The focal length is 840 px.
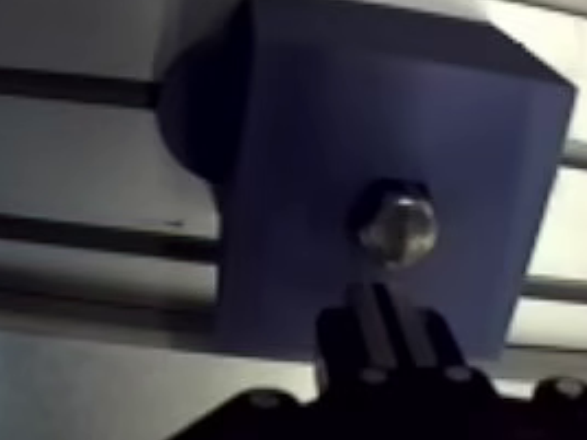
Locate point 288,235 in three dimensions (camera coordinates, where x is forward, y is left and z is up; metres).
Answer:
(0.194, 0.001, -0.004)

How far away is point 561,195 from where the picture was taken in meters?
0.273

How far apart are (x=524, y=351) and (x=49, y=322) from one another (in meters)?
0.168

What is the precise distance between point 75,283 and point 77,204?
3.0 centimetres

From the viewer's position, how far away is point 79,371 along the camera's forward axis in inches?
10.85

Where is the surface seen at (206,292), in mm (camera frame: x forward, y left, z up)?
(281, 29, -24)

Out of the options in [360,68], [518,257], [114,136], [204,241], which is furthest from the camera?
[204,241]

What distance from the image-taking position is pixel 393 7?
9.42 inches

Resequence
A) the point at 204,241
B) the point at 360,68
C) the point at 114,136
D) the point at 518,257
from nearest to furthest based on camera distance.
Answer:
the point at 360,68, the point at 518,257, the point at 114,136, the point at 204,241

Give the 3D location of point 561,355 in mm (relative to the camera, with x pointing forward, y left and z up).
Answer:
(297, -100, -50)

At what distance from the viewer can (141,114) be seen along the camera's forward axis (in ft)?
0.826

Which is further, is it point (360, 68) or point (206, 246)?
point (206, 246)

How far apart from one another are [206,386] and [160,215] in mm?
61

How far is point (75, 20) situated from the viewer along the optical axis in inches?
9.36

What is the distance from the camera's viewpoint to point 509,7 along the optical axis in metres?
0.245

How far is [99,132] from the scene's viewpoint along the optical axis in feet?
0.831

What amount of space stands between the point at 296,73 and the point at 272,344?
6.8 cm

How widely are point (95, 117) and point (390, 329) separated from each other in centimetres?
13.4

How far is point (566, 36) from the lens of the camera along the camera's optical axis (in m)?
0.249

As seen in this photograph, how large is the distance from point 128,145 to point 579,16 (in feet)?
0.483

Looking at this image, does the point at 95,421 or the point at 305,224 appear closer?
the point at 305,224

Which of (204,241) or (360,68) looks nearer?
(360,68)

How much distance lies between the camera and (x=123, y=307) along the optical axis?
11.06 inches
